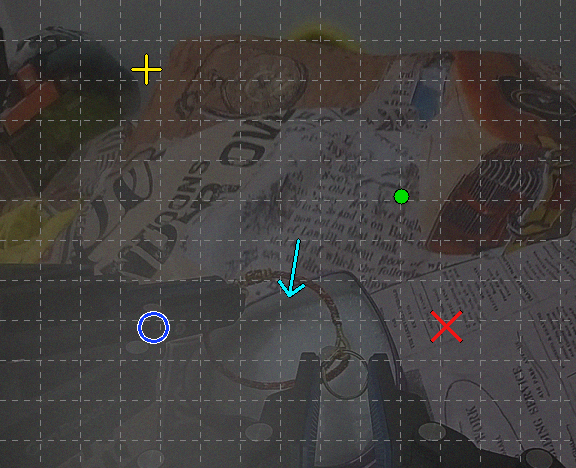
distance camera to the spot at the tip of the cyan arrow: 18cm.
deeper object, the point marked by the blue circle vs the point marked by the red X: The point marked by the red X.
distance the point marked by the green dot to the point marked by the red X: 10cm.
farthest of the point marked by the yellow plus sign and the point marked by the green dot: The point marked by the yellow plus sign.
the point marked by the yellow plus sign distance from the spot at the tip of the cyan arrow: 166cm.
